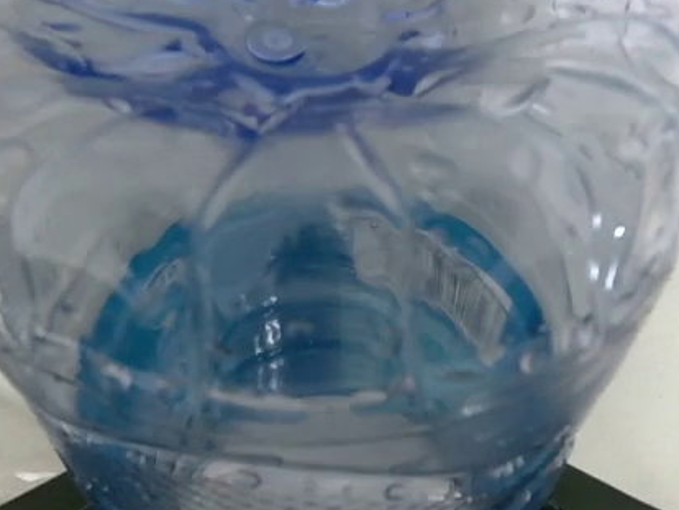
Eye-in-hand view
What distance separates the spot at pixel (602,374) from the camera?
5.9 inches
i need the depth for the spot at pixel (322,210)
4.6 inches
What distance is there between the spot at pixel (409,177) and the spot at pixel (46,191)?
2.6 inches
